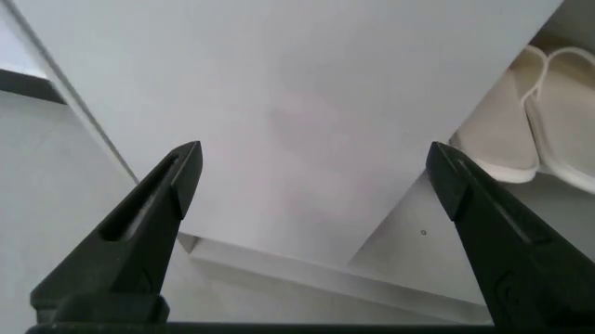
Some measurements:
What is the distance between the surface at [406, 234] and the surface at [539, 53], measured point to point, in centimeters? around 27.4 centimeters
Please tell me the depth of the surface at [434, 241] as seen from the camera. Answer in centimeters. around 44.3 centimeters
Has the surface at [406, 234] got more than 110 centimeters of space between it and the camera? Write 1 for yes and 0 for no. 0
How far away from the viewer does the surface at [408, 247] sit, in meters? around 0.442 meters
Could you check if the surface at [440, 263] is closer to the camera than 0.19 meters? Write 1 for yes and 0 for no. 0
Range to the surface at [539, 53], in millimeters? around 272 millimeters
